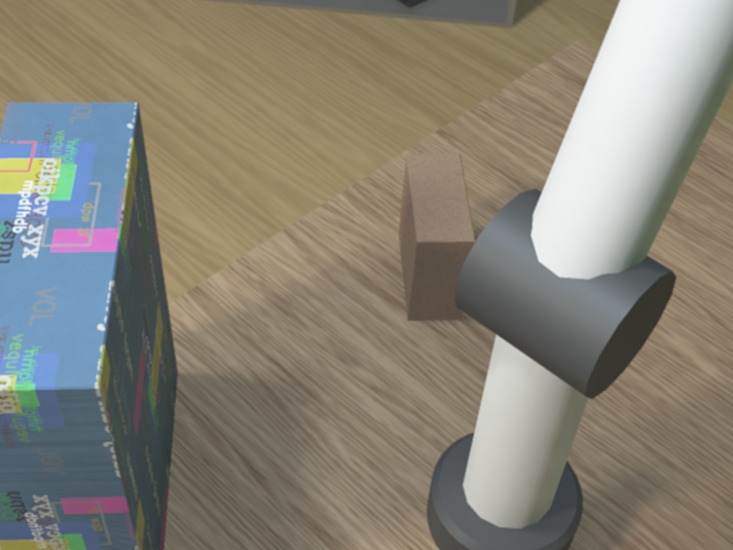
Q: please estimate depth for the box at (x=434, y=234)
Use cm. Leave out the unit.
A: 65
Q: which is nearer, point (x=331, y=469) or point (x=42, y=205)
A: point (x=42, y=205)
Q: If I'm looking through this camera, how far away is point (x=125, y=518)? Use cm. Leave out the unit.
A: 46
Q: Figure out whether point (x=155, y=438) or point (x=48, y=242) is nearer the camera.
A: point (x=48, y=242)
